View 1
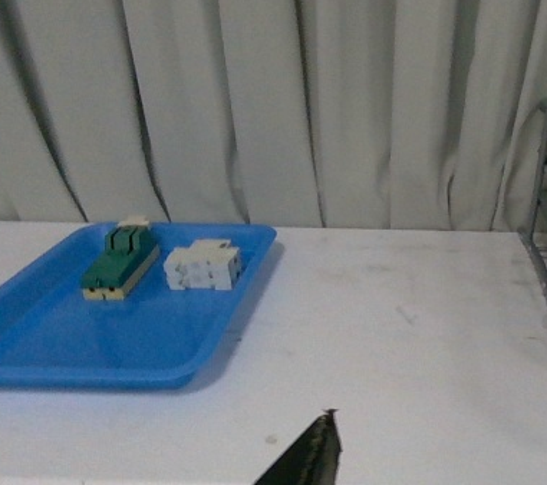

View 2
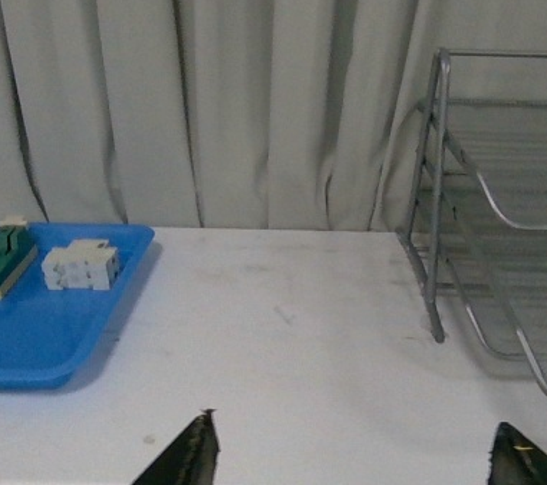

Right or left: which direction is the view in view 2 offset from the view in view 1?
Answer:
right
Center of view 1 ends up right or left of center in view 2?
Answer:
left
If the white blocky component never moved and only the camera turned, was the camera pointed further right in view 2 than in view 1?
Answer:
yes
